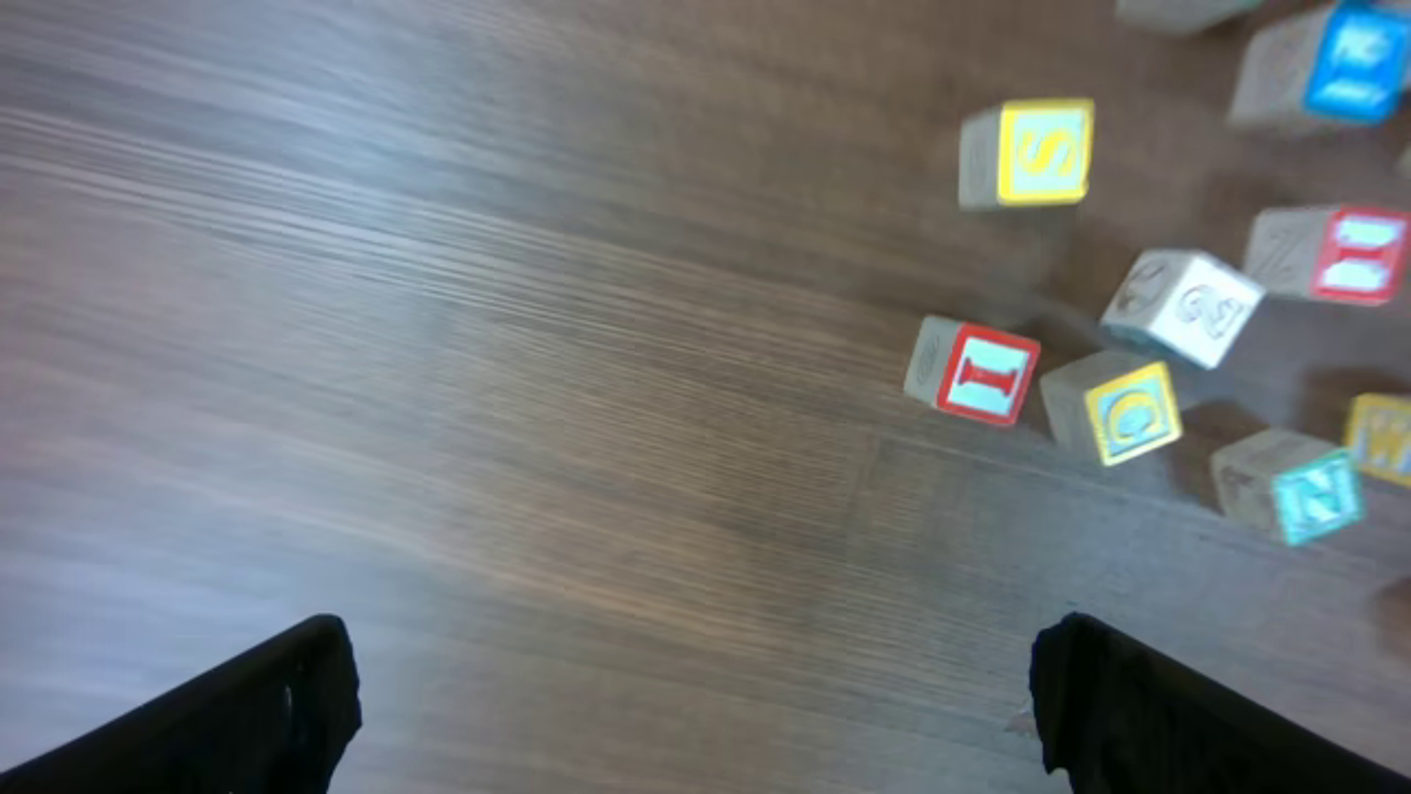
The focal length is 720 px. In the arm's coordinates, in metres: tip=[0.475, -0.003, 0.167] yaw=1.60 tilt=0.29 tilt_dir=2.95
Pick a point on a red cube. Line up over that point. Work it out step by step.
Red cube: at (975, 369)
Spot straight below the gripper: (675, 411)
Error right in the image ~ 0.100 m
Error up in the image ~ 0.019 m
Image right, in the arm's axes = (cos(yaw), sin(yaw)) = (cos(1.60), sin(1.60)) = (-0.029, 1.000)
Image up, in the arm's axes = (-sin(yaw), cos(yaw)) = (-1.000, -0.029)
Move = error right * image right + error up * image up = 0.100 * (-0.029, 1.000) + 0.019 * (-1.000, -0.029) = (-0.022, 0.099) m
New position = tip + move = (0.475, -0.003) + (-0.022, 0.099) = (0.453, 0.096) m
Distance to move = sqrt((-0.022)**2 + 0.099**2) = 0.101 m
Lined up before moving (within 0.02 m)? 0.101 >= 0.02, so no
